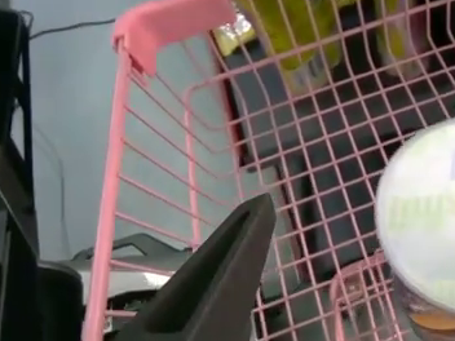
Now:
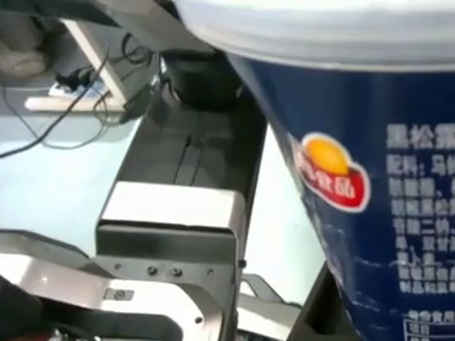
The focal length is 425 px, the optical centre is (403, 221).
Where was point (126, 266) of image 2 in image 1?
out of view
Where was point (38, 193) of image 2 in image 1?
out of view
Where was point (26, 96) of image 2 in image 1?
out of view
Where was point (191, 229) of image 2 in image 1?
out of view
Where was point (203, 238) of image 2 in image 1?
out of view
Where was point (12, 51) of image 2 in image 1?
out of view
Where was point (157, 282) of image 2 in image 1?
out of view
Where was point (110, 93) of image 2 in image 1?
out of view
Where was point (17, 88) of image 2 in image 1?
out of view
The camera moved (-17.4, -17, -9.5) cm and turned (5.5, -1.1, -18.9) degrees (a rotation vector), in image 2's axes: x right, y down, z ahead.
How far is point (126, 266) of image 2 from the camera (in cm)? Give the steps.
Same point in image 1: out of view, so can't triangulate
Depth by eye ≈ 44.0 cm
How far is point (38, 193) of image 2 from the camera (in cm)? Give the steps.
Same point in image 1: out of view, so can't triangulate
Depth by eye ≈ 121.0 cm
